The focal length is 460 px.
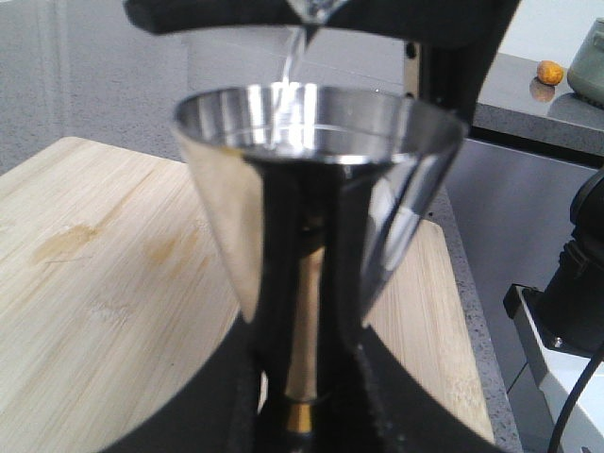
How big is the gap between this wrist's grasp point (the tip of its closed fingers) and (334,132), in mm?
58

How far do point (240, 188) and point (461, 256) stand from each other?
29.5 centimetres

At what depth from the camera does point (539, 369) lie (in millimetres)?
396

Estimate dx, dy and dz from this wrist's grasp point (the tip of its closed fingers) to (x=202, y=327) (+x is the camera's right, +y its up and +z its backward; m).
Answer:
(-0.045, -0.021, -0.095)

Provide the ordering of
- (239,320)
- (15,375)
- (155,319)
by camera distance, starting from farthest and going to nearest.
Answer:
(155,319), (15,375), (239,320)

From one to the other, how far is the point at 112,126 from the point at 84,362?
0.897 ft

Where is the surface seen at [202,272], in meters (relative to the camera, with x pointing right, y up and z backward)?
(-0.052, -0.034, -0.243)

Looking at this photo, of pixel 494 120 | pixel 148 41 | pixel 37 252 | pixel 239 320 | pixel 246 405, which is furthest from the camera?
pixel 494 120

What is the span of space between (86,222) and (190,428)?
22.3cm

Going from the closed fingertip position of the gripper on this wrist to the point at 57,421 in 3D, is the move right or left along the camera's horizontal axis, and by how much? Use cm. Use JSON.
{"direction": "left", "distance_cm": 8.5}

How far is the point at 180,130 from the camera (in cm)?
8.4

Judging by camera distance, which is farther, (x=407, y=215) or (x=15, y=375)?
(x=15, y=375)

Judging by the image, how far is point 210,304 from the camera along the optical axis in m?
0.224

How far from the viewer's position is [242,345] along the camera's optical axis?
3.47 inches

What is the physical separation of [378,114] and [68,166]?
24.7 centimetres

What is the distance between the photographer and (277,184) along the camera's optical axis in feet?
0.216

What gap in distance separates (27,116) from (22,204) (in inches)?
6.71

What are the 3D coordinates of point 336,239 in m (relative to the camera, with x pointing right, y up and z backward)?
(0.005, -0.005, -0.072)

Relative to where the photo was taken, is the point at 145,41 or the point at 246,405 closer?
the point at 246,405

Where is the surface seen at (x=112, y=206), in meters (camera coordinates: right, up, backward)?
(-0.113, 0.001, -0.278)

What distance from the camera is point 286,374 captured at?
0.081 metres

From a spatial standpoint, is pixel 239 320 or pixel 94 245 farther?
pixel 94 245

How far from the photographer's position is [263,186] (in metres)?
0.067

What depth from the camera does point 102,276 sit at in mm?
227

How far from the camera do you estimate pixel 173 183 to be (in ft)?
1.024

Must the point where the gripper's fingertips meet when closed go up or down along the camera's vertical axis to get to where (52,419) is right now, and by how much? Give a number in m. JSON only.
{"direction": "down", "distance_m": 0.041}
